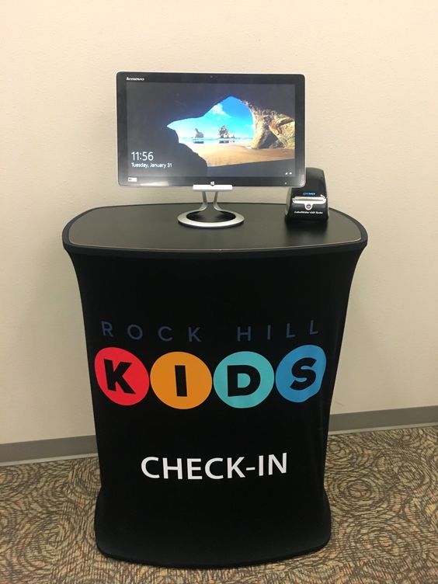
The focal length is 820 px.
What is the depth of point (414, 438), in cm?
301.9
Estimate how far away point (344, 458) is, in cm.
291.1
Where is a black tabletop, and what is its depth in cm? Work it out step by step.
Pixel: (207, 242)
Edges: (63, 233), (366, 235)
Apparent span = √((366 - 63)² + (235 - 233)²) = 303 px
Actual span ≈ 81.1 cm
Distance = focal length × actual span / apparent span = 820 × 81.1 / 303 = 219.5 cm
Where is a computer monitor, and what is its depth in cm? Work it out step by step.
Pixel: (210, 129)
Edges: (118, 127), (303, 132)
Apparent span = √((303 - 118)² + (132 - 127)²) = 185 px
Actual span ≈ 50.7 cm
Distance = focal length × actual span / apparent span = 820 × 50.7 / 185 = 224.7 cm
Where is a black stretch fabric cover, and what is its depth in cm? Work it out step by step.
Pixel: (212, 325)
Edges: (212, 564), (231, 206)
Apparent span = √((231 - 212)² + (564 - 206)²) = 359 px
Actual span ≈ 99.6 cm
Distance = focal length × actual span / apparent span = 820 × 99.6 / 359 = 227.5 cm
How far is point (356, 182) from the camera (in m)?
2.676
